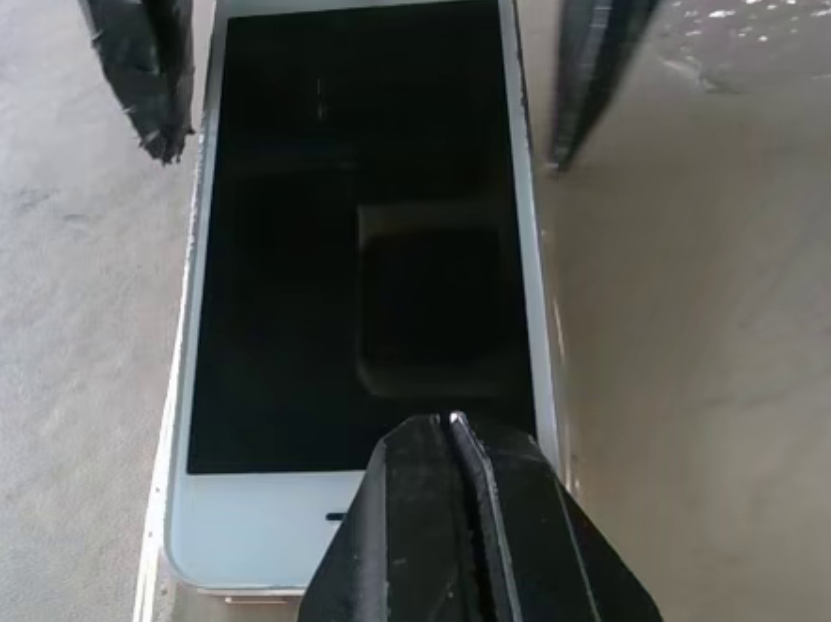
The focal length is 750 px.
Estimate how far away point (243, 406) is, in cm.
10.5
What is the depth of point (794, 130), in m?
0.132
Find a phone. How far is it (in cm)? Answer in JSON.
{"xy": [363, 290], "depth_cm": 11.1}
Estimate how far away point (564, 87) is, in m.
0.123
